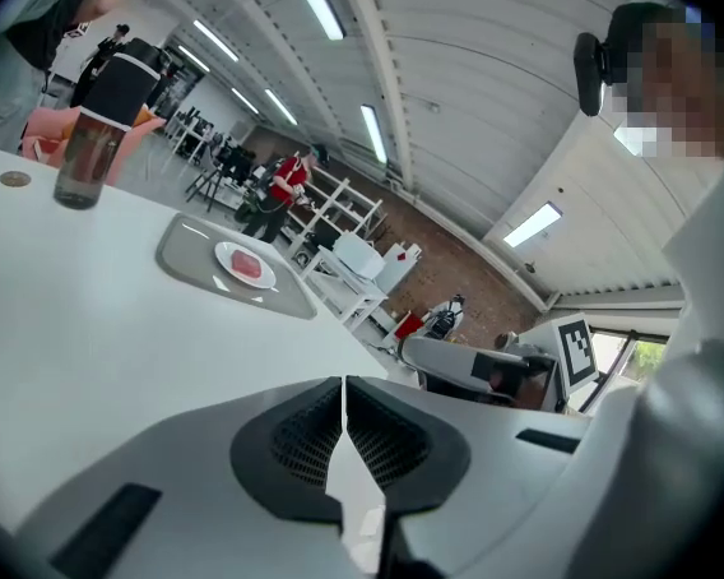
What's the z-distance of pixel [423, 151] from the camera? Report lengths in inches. ~106.9 in
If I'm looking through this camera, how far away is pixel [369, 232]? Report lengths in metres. ~4.157 m
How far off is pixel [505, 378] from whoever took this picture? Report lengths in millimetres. ~134 mm
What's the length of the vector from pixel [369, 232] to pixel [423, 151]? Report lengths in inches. ~78.2 in
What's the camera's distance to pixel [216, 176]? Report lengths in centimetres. ~217.3 cm
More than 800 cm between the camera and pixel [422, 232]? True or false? false
